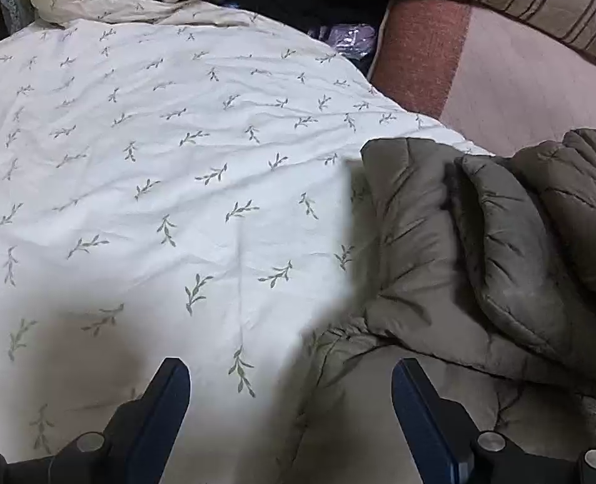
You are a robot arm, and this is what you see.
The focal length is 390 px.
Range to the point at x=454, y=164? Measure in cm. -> 24.7 centimeters.
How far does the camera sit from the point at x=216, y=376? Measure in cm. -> 18.0 centimeters.
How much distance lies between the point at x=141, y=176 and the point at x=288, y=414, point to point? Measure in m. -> 0.195 meters.
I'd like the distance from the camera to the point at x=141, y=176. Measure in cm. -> 26.5 centimeters.
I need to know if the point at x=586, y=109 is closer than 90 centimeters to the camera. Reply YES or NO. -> YES.
